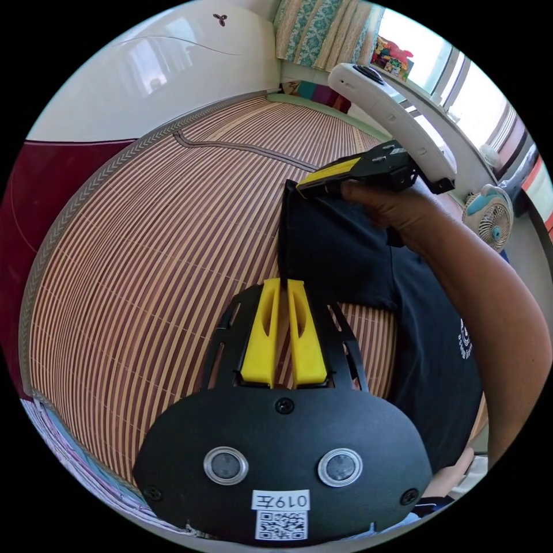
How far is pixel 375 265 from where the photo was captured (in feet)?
0.922

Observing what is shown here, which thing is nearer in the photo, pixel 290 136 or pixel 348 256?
pixel 348 256

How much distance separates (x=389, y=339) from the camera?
0.774ft

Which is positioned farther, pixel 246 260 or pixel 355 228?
pixel 355 228

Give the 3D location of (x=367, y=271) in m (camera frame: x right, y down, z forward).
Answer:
(0.161, -0.020, 0.273)

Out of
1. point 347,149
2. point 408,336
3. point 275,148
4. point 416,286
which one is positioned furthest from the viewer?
point 347,149

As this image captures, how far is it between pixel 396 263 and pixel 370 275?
3.43 inches

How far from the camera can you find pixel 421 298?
270 millimetres

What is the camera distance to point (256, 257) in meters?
0.256

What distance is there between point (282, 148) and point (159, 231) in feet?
1.374

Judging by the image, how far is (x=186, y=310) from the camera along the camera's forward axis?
20.3 centimetres

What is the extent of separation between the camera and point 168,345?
179mm

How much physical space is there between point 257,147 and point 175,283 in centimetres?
43.0

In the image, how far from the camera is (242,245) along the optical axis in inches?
10.11

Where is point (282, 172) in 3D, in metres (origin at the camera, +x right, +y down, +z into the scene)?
(0.008, -0.271, 0.353)

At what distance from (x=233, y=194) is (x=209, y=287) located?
0.197 m

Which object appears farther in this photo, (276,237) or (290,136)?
(290,136)

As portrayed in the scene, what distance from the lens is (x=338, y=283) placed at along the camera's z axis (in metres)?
0.255

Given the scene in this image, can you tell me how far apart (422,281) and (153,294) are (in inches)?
20.69

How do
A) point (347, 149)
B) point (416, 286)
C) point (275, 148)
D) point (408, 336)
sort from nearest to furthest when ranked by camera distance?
point (408, 336)
point (416, 286)
point (275, 148)
point (347, 149)

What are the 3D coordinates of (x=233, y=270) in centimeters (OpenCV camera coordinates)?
(-7.0, -1.7, 23.9)

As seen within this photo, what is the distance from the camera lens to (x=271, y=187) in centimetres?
32.2

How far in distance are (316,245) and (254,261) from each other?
112 millimetres
